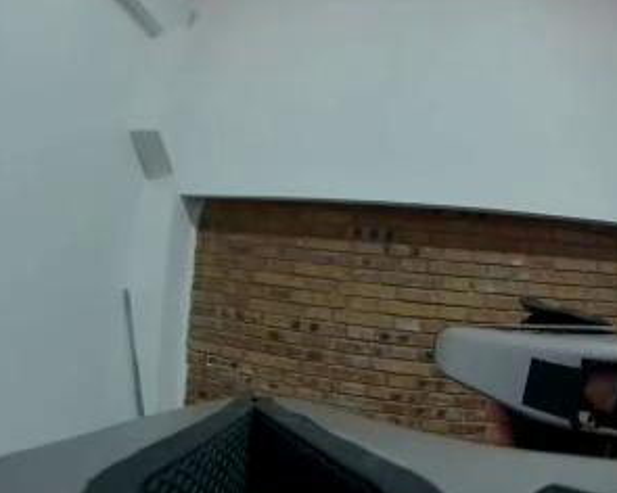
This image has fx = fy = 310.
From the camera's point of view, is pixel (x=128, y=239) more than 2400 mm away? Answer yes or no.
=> no
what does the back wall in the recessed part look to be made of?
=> Brown bricks
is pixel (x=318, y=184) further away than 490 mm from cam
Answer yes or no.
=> yes
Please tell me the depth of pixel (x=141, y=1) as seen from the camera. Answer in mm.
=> 925 mm
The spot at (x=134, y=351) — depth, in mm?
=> 1149 mm
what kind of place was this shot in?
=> It looks like an indoor space with plain, pale walls and a recessed section.
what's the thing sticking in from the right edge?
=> A light grey device with a black square on it
